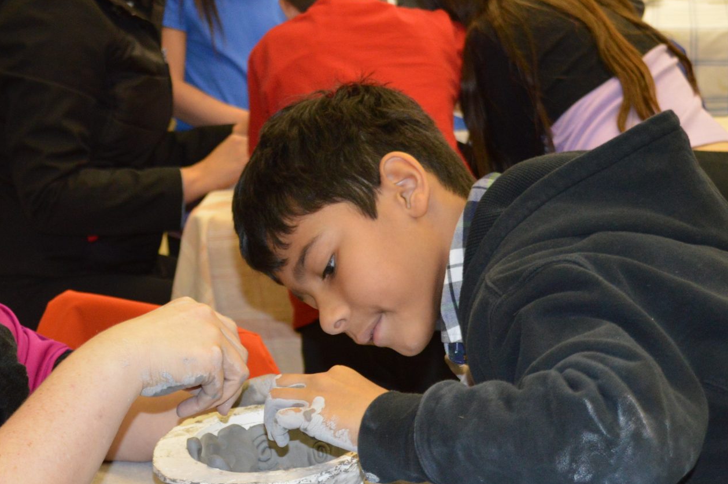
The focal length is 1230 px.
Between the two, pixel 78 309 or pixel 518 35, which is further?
pixel 518 35

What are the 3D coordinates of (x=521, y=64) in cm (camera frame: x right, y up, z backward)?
(29, 33, -231)

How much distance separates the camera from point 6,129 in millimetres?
2428

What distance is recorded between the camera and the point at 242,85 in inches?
131

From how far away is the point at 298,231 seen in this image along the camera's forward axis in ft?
4.82

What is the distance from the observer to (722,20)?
3.54 m

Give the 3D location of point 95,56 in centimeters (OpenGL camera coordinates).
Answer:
(-54, 38, -244)

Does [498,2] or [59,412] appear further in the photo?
[498,2]

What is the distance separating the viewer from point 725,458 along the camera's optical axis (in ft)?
3.90

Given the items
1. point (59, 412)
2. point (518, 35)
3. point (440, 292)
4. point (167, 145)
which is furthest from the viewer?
point (167, 145)

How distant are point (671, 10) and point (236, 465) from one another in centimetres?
272

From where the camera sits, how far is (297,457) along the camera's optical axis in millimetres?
1377

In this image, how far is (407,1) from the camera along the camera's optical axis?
319cm

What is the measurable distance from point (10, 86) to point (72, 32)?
6.4 inches

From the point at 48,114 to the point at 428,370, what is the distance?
95 cm

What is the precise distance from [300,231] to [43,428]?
1.57 ft

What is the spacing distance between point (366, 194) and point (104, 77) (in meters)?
1.22

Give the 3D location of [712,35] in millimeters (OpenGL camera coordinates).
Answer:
(939, 560, -3459)

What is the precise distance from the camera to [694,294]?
1170 millimetres

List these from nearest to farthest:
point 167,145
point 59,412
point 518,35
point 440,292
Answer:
point 59,412
point 440,292
point 518,35
point 167,145

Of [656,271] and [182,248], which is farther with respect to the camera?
[182,248]

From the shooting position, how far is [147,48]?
8.61 ft

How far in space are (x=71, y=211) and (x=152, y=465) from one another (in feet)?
3.99
